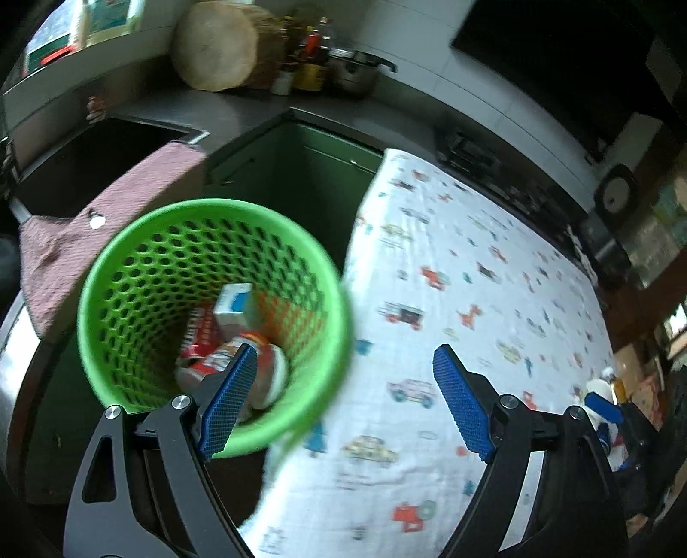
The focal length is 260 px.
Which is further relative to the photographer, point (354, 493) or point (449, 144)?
point (449, 144)

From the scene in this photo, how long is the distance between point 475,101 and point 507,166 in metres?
0.355

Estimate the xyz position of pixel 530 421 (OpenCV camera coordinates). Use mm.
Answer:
(56, 44, 57)

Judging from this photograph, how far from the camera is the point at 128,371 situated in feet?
0.639

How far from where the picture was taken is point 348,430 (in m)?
0.195

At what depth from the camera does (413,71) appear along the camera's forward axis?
84.1 cm

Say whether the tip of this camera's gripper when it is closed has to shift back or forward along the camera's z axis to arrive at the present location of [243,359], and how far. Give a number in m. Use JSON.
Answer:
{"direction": "back", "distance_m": 0.033}

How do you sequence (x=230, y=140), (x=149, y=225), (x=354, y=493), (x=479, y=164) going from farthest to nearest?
(x=479, y=164)
(x=230, y=140)
(x=149, y=225)
(x=354, y=493)

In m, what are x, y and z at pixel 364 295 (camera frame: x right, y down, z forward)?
(0.020, 0.020, 0.287)

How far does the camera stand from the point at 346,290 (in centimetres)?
29.3

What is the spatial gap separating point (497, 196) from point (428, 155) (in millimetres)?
259

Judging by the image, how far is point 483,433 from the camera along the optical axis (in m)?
0.063

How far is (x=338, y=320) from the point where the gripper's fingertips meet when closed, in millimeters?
112

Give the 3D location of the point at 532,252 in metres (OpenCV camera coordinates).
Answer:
(0.452, -0.061, 0.527)

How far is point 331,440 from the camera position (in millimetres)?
186

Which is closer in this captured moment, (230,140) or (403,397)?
(403,397)

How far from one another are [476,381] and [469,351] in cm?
23.4

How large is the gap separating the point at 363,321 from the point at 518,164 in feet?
4.069

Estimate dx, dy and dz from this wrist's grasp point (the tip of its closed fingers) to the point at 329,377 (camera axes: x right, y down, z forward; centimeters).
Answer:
(-1.3, 4.7, 7.6)

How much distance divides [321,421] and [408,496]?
10.8 centimetres

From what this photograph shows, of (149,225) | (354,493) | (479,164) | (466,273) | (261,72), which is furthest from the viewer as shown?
(479,164)

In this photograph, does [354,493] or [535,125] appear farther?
[535,125]

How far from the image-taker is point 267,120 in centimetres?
52.4

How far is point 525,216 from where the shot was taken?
2.377 ft

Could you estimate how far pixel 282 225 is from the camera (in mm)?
293

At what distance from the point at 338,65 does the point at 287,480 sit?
3.459 ft

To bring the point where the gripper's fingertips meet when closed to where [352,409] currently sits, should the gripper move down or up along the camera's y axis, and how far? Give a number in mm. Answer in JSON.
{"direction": "down", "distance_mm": 79}
